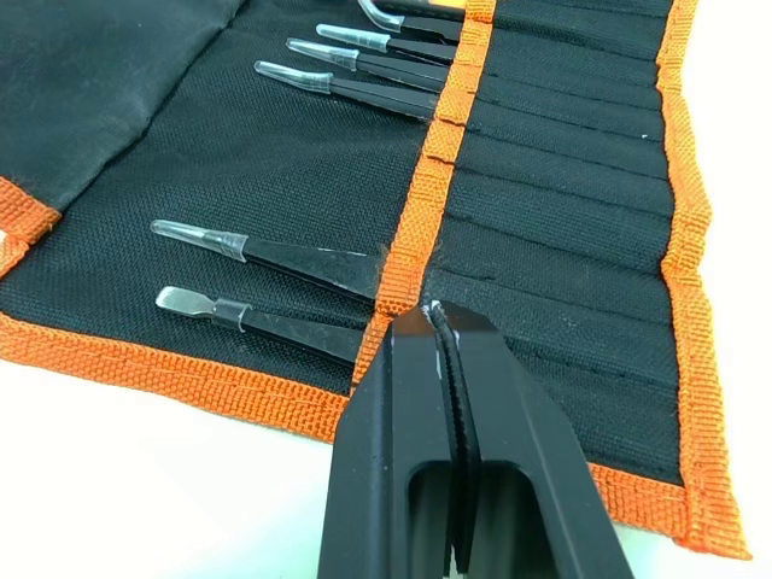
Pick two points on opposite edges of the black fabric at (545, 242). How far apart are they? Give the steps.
Real size ≈ 5.8 cm
Edge pixels: (437, 246), (667, 239)
Size in the image = √((667 - 437)² + (246 - 239)²) = 230 px
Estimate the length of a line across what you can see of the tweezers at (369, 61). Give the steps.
Real size ≈ 5.2 cm
Edge pixels: (287, 41), (445, 80)
Size in the image = √((445 - 287)² + (80 - 41)²) = 163 px
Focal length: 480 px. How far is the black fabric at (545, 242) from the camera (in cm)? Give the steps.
Distance from the camera = focal length · real size / size in the image = 480 · 5.8 / 230 = 12.1 cm
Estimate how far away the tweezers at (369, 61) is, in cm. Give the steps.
Distance from the camera = focal length · real size / size in the image = 480 · 5.2 / 163 = 15.3 cm
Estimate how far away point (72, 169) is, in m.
0.12
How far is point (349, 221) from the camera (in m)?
0.12
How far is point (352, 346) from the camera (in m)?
0.10
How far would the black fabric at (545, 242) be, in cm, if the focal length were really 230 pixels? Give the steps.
Distance from the camera = focal length · real size / size in the image = 230 · 5.8 / 230 = 5.8 cm
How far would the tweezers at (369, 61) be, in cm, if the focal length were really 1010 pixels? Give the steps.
Distance from the camera = focal length · real size / size in the image = 1010 · 5.2 / 163 = 32.2 cm
